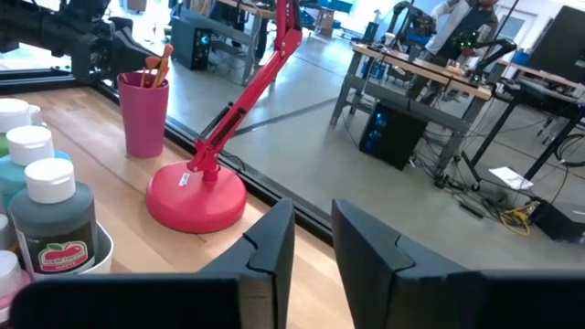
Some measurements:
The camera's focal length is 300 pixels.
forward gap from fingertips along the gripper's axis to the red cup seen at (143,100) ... 36.5 cm
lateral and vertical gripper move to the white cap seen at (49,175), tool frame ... 17.7 cm to the left; 2.4 cm down
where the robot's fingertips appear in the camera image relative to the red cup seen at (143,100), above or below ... below
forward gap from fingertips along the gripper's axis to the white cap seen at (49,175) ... 9.1 cm
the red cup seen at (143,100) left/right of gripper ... left
